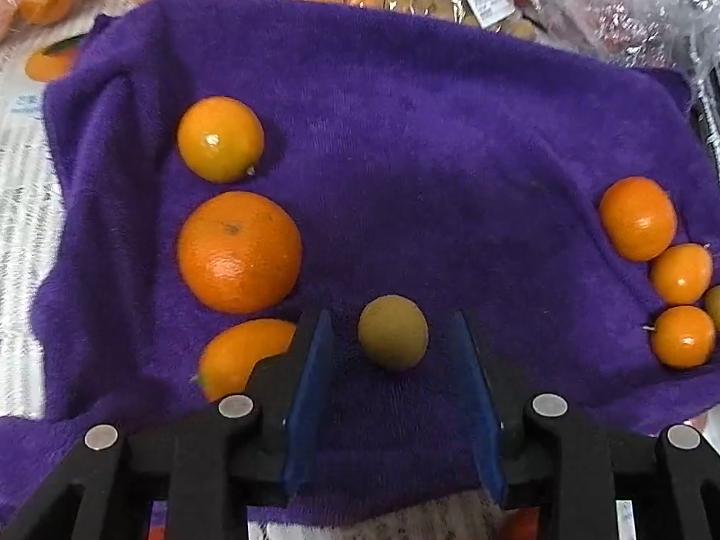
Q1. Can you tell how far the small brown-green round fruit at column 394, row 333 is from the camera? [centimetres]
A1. 14.5 cm.

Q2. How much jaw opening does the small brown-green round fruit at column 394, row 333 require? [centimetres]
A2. 2.3 cm.

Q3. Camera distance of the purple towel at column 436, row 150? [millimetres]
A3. 221 mm.

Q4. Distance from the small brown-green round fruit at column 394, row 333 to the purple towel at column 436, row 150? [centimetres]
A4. 10.5 cm.

